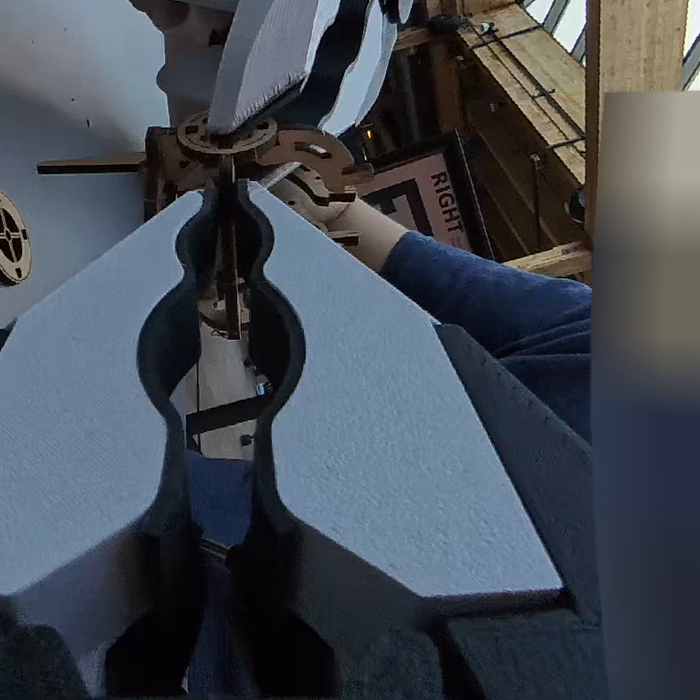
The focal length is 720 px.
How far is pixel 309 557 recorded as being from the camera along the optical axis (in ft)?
0.240

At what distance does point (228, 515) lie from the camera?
14.67 inches

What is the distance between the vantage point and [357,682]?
0.207 ft

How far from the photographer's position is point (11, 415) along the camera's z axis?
0.258 feet

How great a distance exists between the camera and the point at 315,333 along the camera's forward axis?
9.6 centimetres
